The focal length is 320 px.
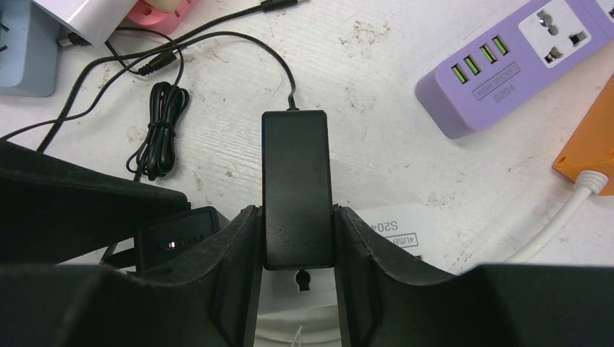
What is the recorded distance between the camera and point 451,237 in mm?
208

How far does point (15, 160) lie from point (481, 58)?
224mm

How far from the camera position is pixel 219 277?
0.07 m

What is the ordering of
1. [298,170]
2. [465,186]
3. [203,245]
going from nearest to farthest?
1. [203,245]
2. [298,170]
3. [465,186]

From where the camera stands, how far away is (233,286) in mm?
82

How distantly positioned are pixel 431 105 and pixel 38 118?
0.27 metres

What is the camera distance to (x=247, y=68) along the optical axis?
0.724 ft

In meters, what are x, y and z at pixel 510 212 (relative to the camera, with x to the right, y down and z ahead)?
(0.139, 0.027, 0.211)

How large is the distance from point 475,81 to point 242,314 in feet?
0.60

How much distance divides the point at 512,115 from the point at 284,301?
20.2cm

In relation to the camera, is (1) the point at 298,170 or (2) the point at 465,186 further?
(2) the point at 465,186

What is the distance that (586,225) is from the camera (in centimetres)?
21.0

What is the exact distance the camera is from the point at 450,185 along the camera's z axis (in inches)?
8.36

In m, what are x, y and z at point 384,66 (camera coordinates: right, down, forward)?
(0.057, -0.076, 0.223)

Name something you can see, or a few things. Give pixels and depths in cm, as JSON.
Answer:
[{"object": "long black rectangular adapter plug", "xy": [296, 166], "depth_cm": 13.5}]

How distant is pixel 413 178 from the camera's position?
212mm

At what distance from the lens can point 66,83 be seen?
0.711 feet

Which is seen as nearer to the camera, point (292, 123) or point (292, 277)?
point (292, 123)
